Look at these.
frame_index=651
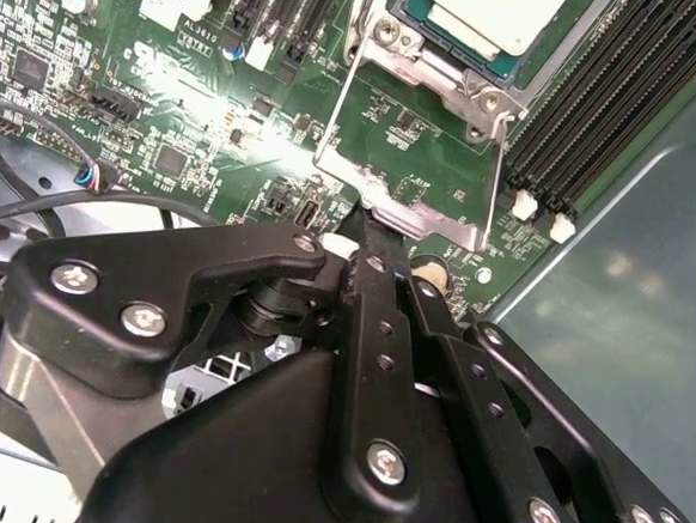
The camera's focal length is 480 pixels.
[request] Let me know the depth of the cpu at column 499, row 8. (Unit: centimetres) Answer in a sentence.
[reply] The distance between the lens and the cpu at column 499, row 8 is 15.7 cm.
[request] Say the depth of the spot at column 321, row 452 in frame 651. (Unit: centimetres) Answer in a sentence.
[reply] The spot at column 321, row 452 in frame 651 lies at roughly 6.7 cm from the camera.
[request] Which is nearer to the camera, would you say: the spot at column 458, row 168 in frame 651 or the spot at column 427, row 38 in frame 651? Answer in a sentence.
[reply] Between the spot at column 458, row 168 in frame 651 and the spot at column 427, row 38 in frame 651, the one more in the foreground is the spot at column 427, row 38 in frame 651.
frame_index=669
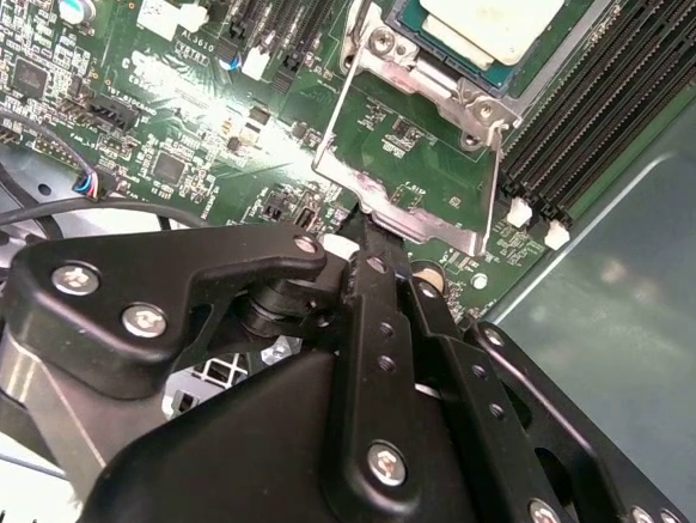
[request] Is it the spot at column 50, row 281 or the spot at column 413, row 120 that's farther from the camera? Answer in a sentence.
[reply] Of the spot at column 50, row 281 and the spot at column 413, row 120, the one sitting further away is the spot at column 413, row 120.
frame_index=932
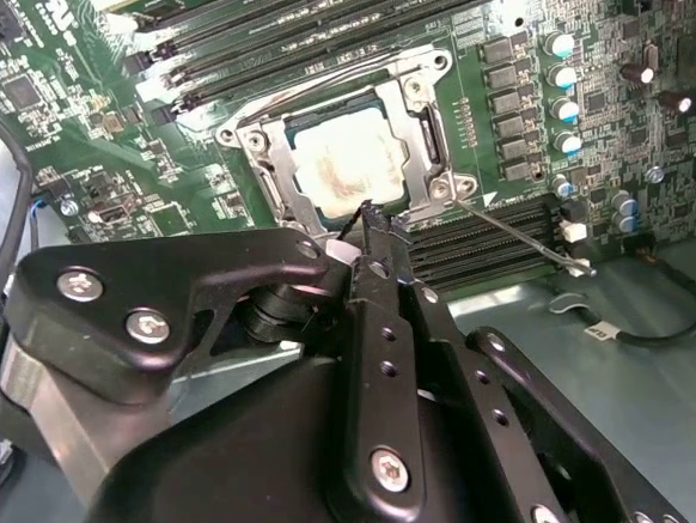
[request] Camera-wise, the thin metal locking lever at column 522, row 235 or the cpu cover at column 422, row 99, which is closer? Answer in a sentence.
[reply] Of the thin metal locking lever at column 522, row 235 and the cpu cover at column 422, row 99, the shallower in depth is the cpu cover.
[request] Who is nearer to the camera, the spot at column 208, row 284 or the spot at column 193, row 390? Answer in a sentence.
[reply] From the camera's viewpoint, the closer of the spot at column 208, row 284 and the spot at column 193, row 390 is the spot at column 208, row 284.
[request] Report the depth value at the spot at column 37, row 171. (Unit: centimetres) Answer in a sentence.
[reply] In this image, the depth of the spot at column 37, row 171 is roughly 21.4 cm.
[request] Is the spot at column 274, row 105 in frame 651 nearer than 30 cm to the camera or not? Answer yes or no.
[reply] yes
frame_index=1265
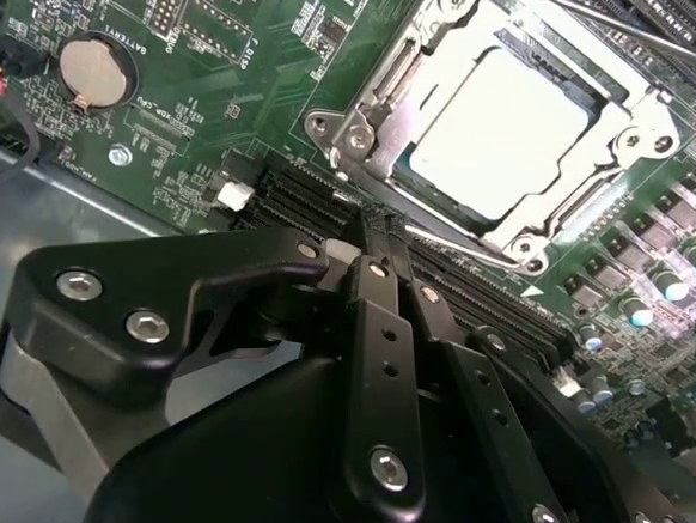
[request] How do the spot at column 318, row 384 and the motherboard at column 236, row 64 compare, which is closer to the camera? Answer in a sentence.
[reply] Between the spot at column 318, row 384 and the motherboard at column 236, row 64, the one closer to the camera is the spot at column 318, row 384.
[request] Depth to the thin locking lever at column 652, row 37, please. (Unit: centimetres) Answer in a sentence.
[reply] The camera sees the thin locking lever at column 652, row 37 at a depth of 13.3 cm.
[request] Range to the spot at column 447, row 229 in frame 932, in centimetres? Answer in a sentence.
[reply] The z-distance from the camera to the spot at column 447, row 229 in frame 932 is 22.6 cm.
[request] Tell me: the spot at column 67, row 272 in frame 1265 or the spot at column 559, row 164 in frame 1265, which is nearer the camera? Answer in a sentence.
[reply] Of the spot at column 67, row 272 in frame 1265 and the spot at column 559, row 164 in frame 1265, the lower depth value goes to the spot at column 67, row 272 in frame 1265.
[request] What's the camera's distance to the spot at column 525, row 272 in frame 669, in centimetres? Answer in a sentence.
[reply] The spot at column 525, row 272 in frame 669 appears at a camera distance of 22.4 cm.
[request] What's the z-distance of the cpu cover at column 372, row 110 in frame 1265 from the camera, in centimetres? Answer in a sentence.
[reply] Looking through the camera, the cpu cover at column 372, row 110 in frame 1265 is about 14.4 cm away.
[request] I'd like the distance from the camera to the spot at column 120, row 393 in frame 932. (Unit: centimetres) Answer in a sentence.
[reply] The spot at column 120, row 393 in frame 932 lies at roughly 6.5 cm from the camera.
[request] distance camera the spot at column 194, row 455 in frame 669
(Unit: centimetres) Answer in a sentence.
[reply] From where the picture was taken, the spot at column 194, row 455 in frame 669 is about 5.7 cm away.
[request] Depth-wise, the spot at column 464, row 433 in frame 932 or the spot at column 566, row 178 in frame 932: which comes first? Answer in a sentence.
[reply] The spot at column 464, row 433 in frame 932 and the spot at column 566, row 178 in frame 932 differ in depth, and the closer of them is the spot at column 464, row 433 in frame 932.
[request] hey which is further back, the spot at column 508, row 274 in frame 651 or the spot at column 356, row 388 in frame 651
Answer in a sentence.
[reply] Measured from the camera, the farther of the spot at column 508, row 274 in frame 651 and the spot at column 356, row 388 in frame 651 is the spot at column 508, row 274 in frame 651.
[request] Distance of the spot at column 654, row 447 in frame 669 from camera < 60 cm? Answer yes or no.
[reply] yes
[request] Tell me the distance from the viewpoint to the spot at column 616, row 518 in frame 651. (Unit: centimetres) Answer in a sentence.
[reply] The estimated depth of the spot at column 616, row 518 in frame 651 from the camera is 8.1 cm.
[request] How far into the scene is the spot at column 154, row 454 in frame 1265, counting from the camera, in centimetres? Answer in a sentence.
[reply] The distance from the camera to the spot at column 154, row 454 in frame 1265 is 5.8 cm.
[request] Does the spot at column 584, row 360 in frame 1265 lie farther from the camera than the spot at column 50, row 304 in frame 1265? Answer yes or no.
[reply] yes
